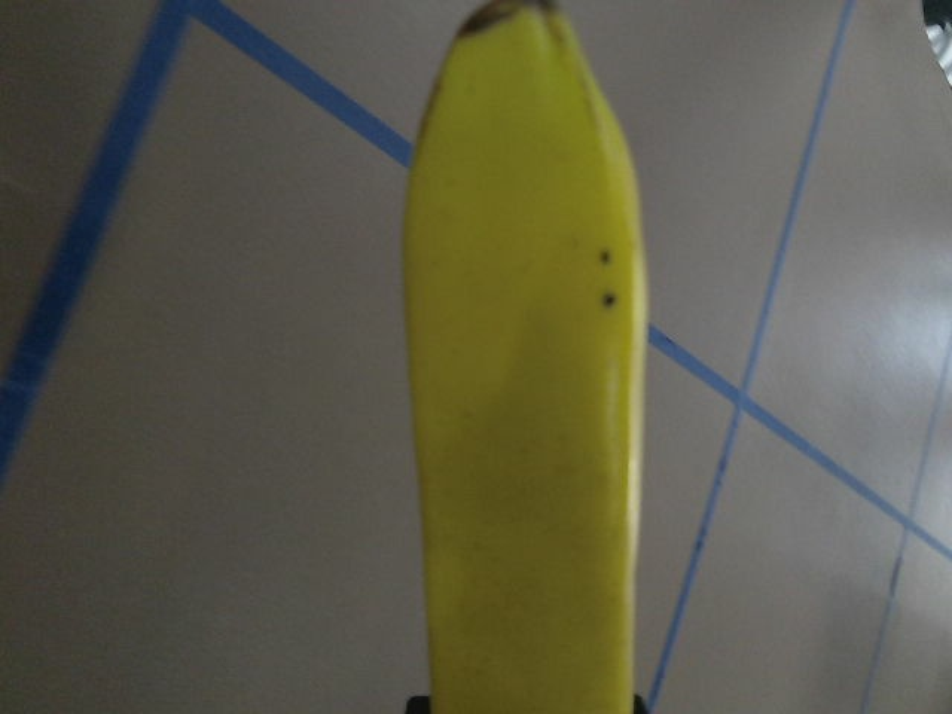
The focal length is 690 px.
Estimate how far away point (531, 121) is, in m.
0.095
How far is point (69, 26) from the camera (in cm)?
21.0
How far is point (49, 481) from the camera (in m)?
0.221
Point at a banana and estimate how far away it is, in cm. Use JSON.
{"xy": [527, 293], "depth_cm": 9.8}
